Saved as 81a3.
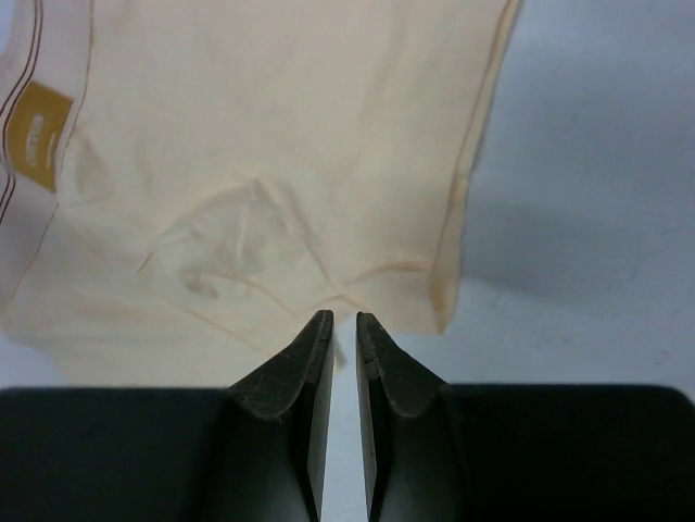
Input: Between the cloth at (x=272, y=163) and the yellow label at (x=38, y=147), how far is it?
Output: 138 mm
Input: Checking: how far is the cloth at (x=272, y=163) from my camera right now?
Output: 196 mm
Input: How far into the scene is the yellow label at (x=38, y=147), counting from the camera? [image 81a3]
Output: 229 mm
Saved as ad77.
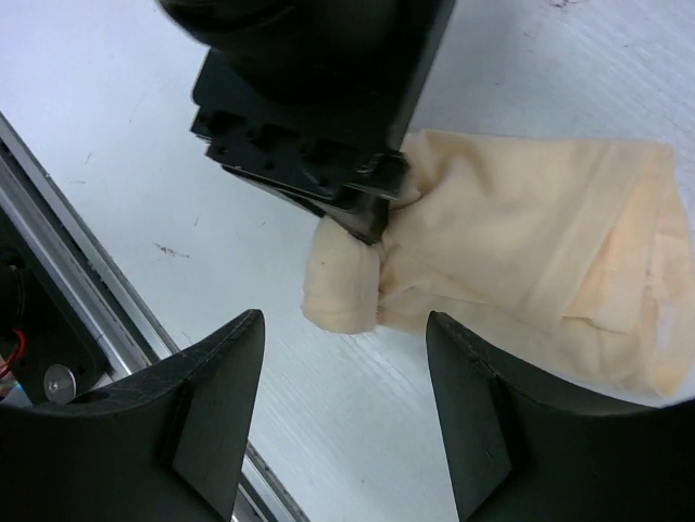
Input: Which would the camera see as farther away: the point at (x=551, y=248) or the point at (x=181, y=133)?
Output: the point at (x=181, y=133)
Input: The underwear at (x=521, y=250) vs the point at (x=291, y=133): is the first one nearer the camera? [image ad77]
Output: no
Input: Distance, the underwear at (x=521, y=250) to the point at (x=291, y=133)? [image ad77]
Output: 128 mm
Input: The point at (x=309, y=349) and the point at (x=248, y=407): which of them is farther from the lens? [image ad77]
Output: the point at (x=309, y=349)
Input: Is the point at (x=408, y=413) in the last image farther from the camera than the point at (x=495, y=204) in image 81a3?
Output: yes
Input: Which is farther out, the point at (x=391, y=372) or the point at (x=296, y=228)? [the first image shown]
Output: the point at (x=296, y=228)
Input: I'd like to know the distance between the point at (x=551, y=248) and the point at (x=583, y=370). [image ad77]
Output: 60 mm
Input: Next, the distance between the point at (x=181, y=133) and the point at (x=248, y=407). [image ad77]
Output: 212 mm
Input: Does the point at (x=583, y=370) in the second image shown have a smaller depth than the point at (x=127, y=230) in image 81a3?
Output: yes
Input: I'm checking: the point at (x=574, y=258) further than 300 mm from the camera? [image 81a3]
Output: no
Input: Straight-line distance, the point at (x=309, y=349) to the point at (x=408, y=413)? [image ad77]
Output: 65 mm
